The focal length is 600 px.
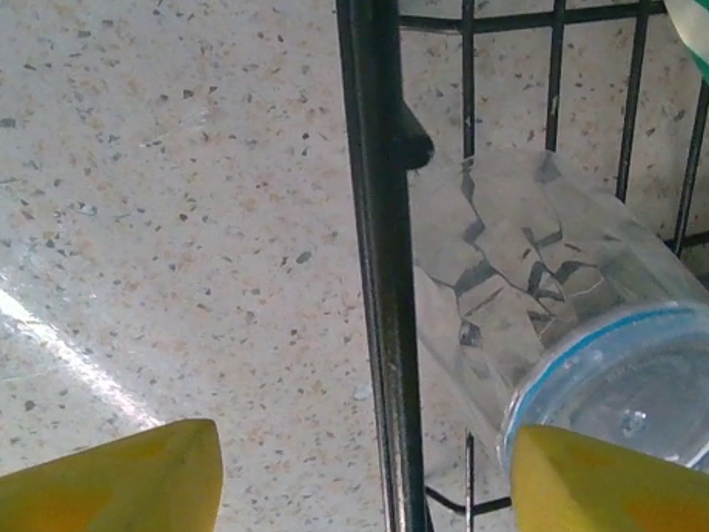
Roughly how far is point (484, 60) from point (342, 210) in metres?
0.065

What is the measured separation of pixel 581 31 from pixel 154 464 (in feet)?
0.582

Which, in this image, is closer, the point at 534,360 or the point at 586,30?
the point at 534,360

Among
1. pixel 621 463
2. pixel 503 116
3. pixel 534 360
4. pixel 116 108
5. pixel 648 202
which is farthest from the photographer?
pixel 648 202

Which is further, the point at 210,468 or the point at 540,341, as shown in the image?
the point at 540,341

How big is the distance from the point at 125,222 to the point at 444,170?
102 mm

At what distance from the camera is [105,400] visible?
21.0 centimetres

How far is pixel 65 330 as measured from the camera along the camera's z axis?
19.4cm

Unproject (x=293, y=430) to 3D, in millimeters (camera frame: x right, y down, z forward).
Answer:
(-23, 63, 235)

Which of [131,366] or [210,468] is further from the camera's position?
[131,366]

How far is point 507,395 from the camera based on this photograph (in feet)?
0.401

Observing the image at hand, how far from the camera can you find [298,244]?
19.9 cm

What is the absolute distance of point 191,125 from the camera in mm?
174

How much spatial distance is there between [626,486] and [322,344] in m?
0.155

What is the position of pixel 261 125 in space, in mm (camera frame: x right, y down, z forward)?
(-28, -42, 178)

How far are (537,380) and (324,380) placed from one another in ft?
0.398

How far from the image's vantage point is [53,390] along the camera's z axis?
0.668ft

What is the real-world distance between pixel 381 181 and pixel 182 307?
0.475 feet

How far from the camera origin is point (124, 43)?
0.523ft

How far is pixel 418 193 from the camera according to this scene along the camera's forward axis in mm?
195

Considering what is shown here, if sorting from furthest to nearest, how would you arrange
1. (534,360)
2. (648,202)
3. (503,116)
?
(648,202) → (503,116) → (534,360)

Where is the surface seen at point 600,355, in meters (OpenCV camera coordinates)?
(0.046, 0.017, 0.112)

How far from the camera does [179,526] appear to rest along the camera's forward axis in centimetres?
7.8
